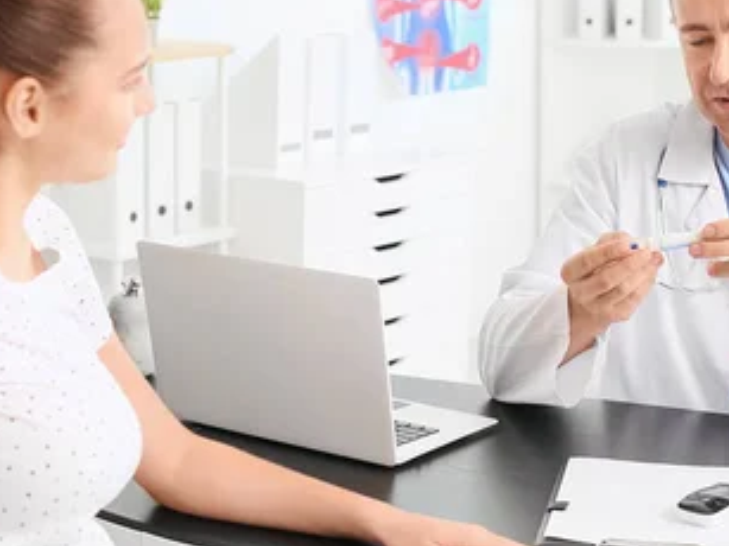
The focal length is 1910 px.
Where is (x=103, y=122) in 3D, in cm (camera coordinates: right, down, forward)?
(-21, -12, 152)

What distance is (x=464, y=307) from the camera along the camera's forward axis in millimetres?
4821

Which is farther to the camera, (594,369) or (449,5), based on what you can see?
(449,5)

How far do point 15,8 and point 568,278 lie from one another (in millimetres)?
978

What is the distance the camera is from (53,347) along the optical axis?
148cm

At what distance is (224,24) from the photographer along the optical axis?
14.5 feet

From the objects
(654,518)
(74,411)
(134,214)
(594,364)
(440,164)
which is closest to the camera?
(74,411)

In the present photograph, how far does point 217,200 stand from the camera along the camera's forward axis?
14.1 feet

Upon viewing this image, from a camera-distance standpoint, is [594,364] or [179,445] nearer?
[179,445]

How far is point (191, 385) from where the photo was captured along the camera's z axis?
214 cm

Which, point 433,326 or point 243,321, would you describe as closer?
point 243,321

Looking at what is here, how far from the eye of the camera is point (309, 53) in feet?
14.7

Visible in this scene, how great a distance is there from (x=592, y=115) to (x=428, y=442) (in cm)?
377

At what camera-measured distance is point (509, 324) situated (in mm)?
2336

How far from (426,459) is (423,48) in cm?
319

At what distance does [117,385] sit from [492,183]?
394 centimetres

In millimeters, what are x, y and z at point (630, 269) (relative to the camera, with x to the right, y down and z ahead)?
(305, -4, 2188)

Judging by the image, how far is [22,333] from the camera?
1458mm

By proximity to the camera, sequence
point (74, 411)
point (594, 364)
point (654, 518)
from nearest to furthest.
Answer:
point (74, 411)
point (654, 518)
point (594, 364)

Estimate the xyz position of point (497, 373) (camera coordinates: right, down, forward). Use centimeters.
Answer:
(16, 12, 230)

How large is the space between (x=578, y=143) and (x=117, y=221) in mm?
2208

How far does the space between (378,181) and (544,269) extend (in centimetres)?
198

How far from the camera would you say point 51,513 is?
1445 millimetres
